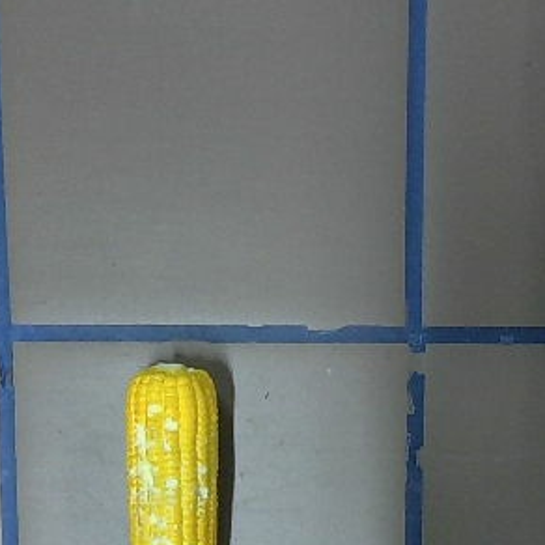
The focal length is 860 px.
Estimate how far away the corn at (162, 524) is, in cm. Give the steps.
Physical span ≈ 4.7 cm
Edges: (129, 525), (215, 523)
Apparent span = √((215 - 129)² + (525 - 523)²) = 86 px
Depth = focal length × physical span / apparent span = 860 × 4.7 / 86 = 47.0 cm
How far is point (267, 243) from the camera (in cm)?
49.0
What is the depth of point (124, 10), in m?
0.475
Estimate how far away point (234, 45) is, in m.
0.477
